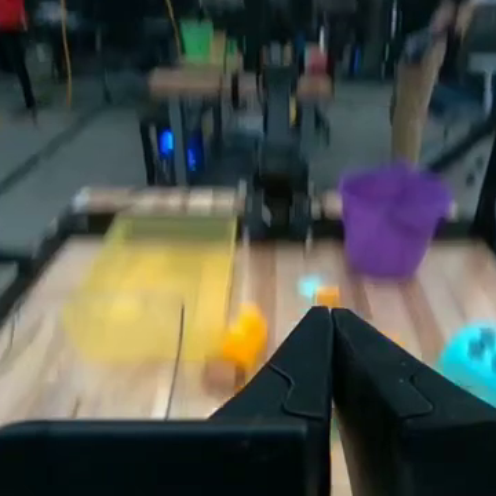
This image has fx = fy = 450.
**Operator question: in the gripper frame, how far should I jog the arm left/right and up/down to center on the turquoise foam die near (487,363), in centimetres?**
right 18.2; down 19.8

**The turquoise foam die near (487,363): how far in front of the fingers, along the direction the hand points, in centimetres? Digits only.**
28.1

